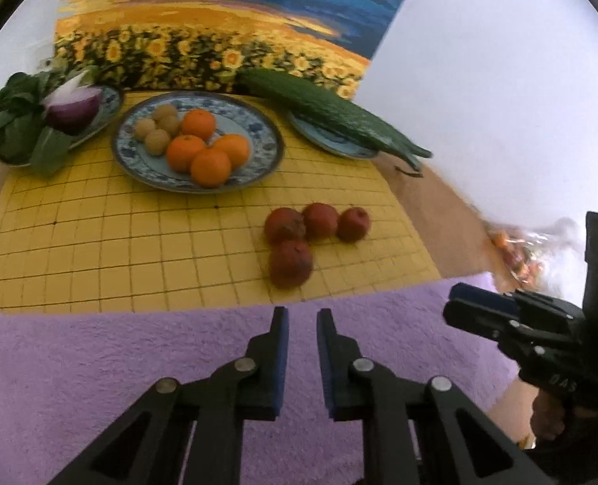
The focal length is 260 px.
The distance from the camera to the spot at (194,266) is 16.6 centimetres.
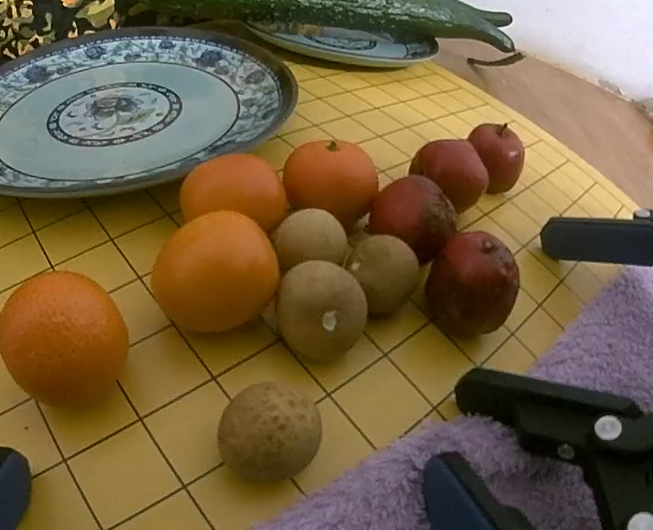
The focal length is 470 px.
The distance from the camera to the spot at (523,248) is 19.5 centimetres.
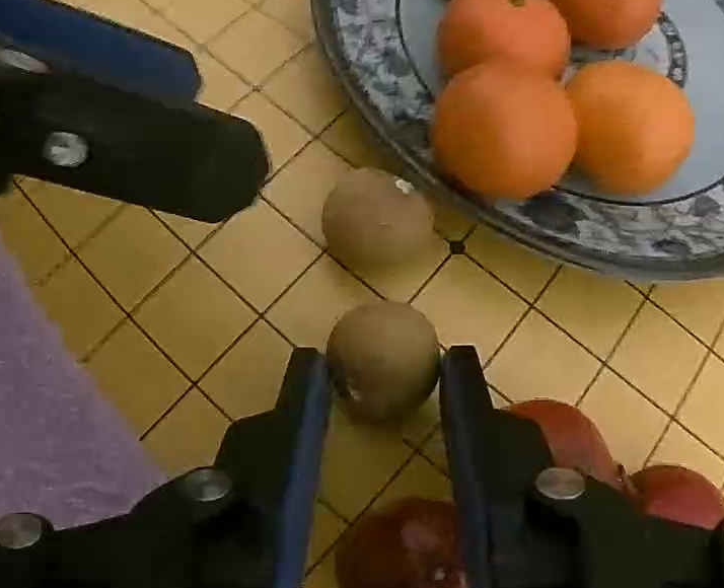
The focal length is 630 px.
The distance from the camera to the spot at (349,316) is 12.6 centimetres.
